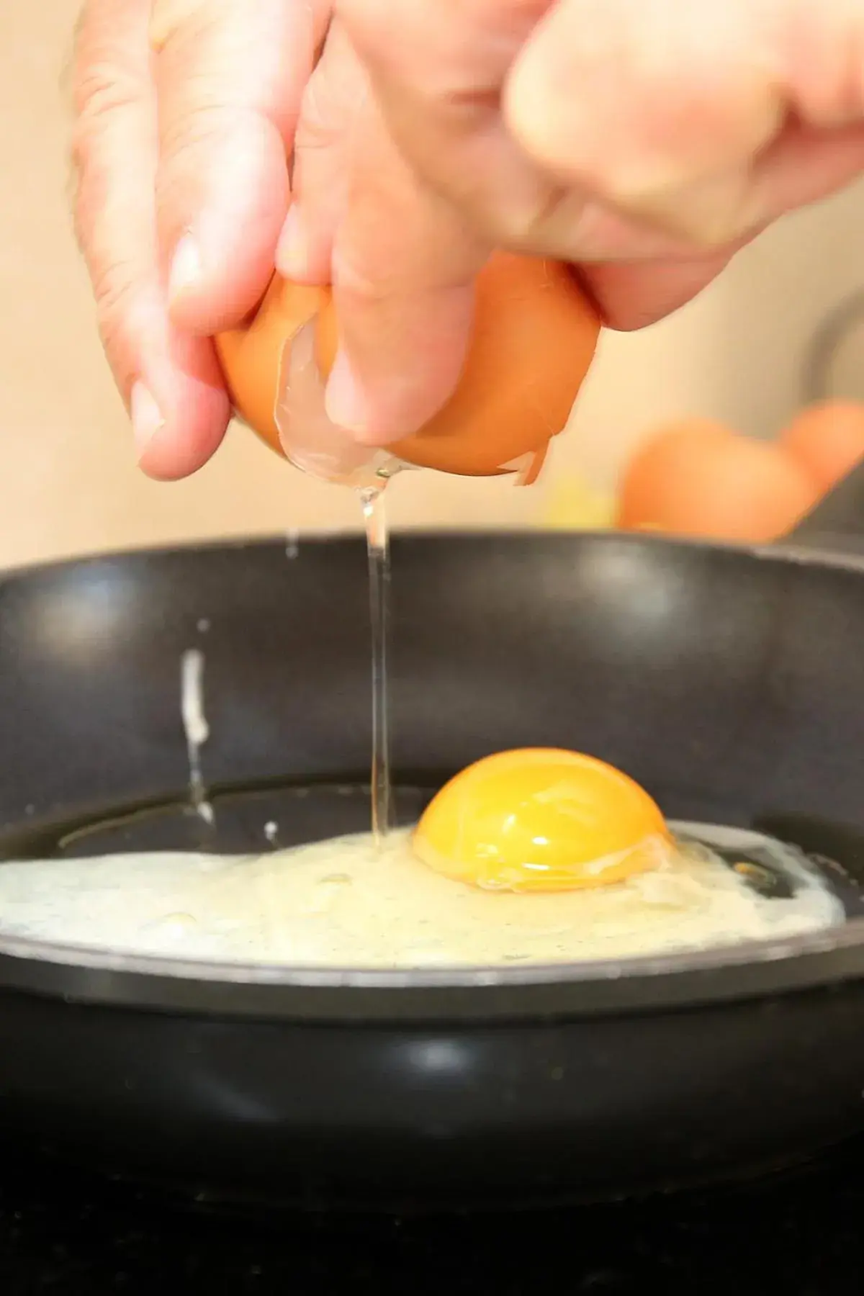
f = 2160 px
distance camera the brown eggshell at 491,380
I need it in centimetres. About 29.1 cm from the camera.
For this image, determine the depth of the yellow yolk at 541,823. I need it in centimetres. Roughly 37.4 cm from the viewpoint.
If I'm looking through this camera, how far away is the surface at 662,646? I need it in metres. 0.425 m.
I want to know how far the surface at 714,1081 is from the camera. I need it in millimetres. About 235 mm.
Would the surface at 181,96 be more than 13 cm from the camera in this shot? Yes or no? yes
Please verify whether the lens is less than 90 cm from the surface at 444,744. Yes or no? yes
